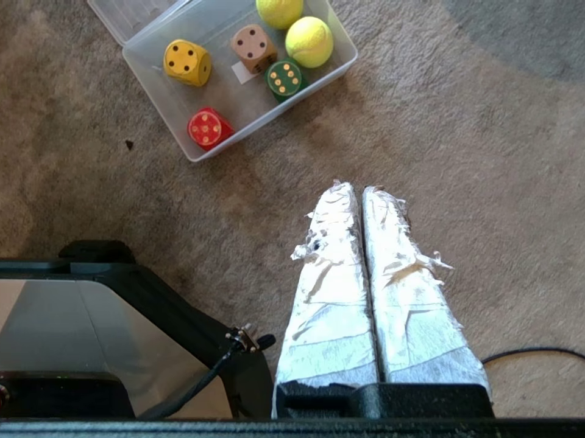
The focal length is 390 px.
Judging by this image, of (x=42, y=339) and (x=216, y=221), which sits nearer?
(x=42, y=339)

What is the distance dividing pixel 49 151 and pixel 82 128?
0.214 feet

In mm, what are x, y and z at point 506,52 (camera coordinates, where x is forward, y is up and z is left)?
(567, 254, -326)

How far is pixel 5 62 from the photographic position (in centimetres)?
63.7

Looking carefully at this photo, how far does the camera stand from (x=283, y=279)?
622 mm

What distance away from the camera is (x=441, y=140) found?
23.06 inches

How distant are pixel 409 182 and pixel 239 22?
1.150 ft

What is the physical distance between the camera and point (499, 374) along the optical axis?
61.4 cm

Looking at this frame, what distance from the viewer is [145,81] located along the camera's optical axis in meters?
0.55

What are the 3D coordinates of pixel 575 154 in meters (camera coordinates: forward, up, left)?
(0.573, 0.101, -0.442)

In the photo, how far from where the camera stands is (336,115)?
0.59 metres

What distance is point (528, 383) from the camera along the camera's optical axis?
0.61 m

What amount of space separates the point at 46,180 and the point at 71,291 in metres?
0.33

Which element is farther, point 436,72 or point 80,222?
point 80,222

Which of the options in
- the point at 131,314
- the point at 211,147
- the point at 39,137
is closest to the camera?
the point at 131,314

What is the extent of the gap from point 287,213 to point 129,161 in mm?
259

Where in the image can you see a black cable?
(564, 350)

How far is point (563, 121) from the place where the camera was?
1.868 feet
